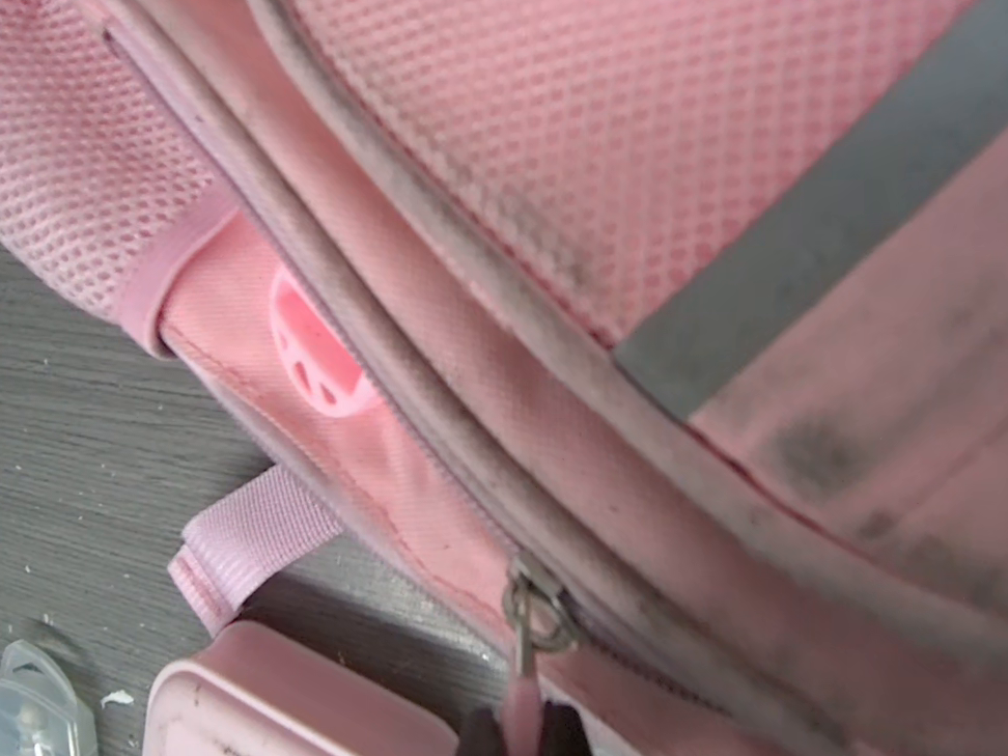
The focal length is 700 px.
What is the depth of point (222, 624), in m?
0.200
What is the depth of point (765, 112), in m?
0.073
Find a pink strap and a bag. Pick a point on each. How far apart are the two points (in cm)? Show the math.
Pink strap: pixel (266, 525), depth ≈ 19.0 cm
Bag: pixel (826, 174), depth ≈ 7.1 cm
Offset in the image plane ≈ 11.9 cm
Depth offset = 19.0 − 7.1 = 11.9 cm
Straight-line distance = √(offset in the image plane² + depth offset²) = √(11.9² + 11.9²) = 16.8 cm
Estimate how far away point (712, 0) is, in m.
0.075
